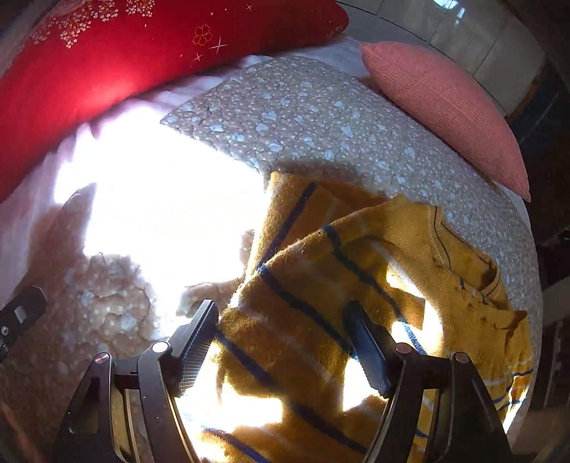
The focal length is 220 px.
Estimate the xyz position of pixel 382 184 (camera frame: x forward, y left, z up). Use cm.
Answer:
(20.0, -10.2, 6.1)

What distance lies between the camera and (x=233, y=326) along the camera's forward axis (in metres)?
0.103

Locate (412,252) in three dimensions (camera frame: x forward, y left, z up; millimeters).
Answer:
(137, -94, -5)

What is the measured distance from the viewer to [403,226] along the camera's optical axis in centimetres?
14.3

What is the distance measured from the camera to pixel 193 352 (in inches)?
2.99

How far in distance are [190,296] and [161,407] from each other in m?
0.088

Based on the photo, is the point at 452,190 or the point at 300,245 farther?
the point at 452,190

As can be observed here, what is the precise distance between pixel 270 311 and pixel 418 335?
93 mm

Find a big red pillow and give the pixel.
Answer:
(125, 53)

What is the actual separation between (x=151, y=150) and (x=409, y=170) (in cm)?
28.2

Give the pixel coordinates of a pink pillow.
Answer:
(445, 103)

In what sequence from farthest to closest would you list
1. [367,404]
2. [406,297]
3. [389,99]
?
1. [389,99]
2. [406,297]
3. [367,404]

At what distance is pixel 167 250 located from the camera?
0.134m

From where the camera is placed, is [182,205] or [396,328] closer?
[396,328]

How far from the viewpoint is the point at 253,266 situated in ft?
0.422

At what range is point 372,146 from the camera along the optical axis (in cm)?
22.3

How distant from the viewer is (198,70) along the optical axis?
0.233 metres

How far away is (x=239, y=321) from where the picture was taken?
0.342 ft

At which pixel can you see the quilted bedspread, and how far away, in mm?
(303, 118), 219 mm

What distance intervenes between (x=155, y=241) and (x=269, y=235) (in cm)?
8.0
